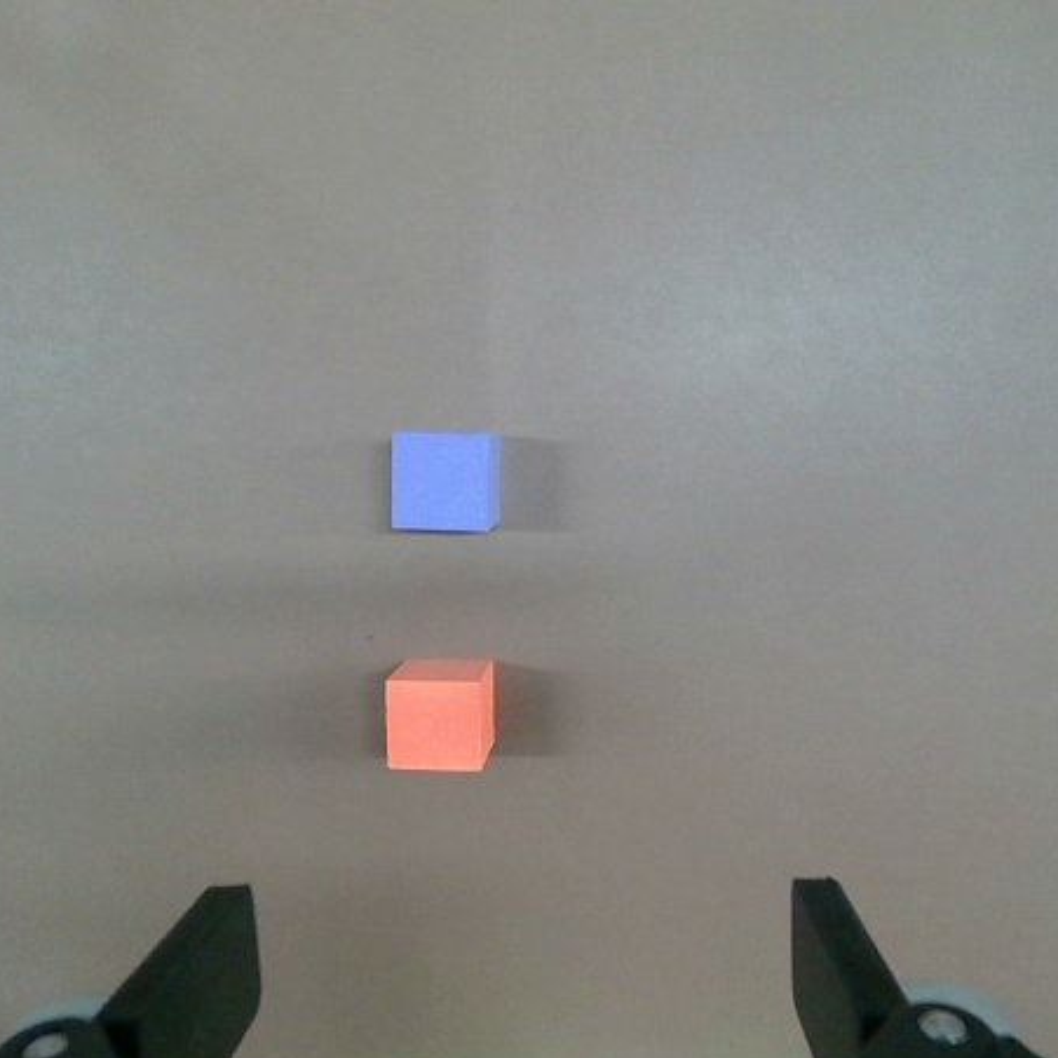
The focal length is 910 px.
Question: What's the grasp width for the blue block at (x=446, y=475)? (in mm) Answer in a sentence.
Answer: The real width of the blue block at (x=446, y=475) is roughly 66 millimetres.

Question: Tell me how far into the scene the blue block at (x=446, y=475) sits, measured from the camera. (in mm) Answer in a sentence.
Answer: From where the picture was taken, the blue block at (x=446, y=475) is about 560 millimetres away.

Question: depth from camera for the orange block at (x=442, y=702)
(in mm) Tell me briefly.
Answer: The orange block at (x=442, y=702) sits 583 millimetres from the camera.

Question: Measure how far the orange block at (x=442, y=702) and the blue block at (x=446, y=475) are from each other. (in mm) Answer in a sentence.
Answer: Taking depth into account, the orange block at (x=442, y=702) and the blue block at (x=446, y=475) are 146 millimetres apart.

